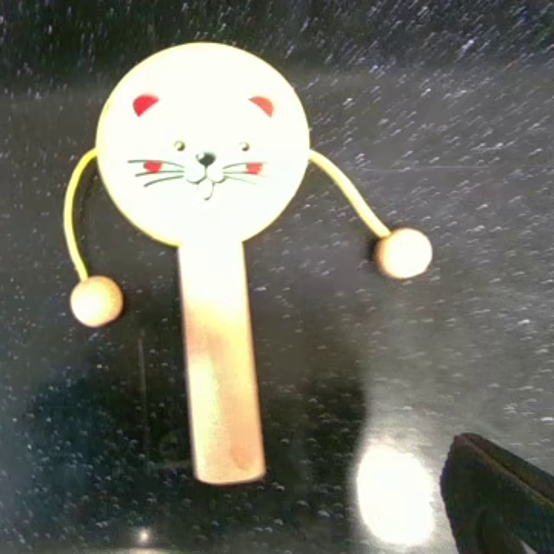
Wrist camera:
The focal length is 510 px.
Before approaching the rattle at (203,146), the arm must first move 1 millimetre left and 46 millimetres up.
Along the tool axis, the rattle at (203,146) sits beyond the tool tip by 44 millimetres.
